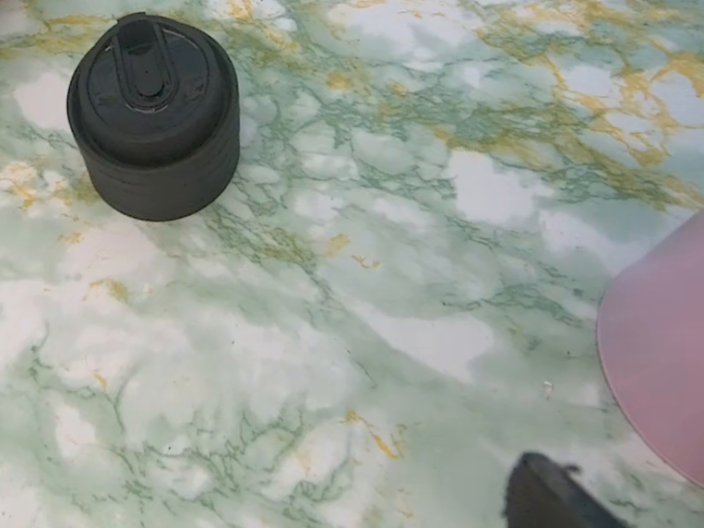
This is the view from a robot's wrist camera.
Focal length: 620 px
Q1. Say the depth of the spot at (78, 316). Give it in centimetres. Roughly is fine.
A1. 30 centimeters

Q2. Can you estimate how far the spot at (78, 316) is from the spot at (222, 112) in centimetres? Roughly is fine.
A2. 12 centimeters

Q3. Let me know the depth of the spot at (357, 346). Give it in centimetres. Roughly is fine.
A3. 32 centimeters

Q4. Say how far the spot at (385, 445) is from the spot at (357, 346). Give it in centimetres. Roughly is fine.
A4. 4 centimeters

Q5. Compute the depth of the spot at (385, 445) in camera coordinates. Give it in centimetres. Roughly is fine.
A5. 30 centimeters

